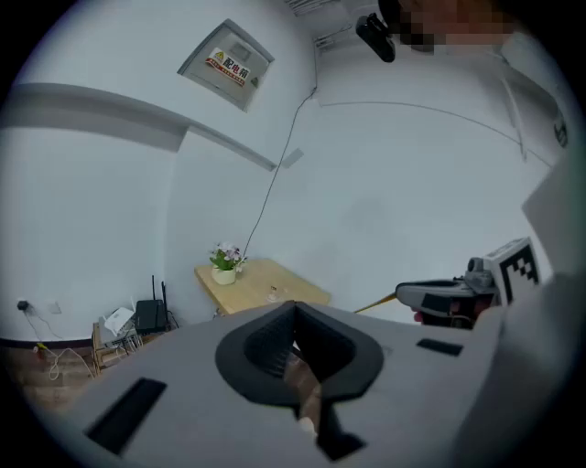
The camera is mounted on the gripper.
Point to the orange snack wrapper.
I don't see an orange snack wrapper.
Estimate the camera's range to the surface at (355, 162).
32.0 in
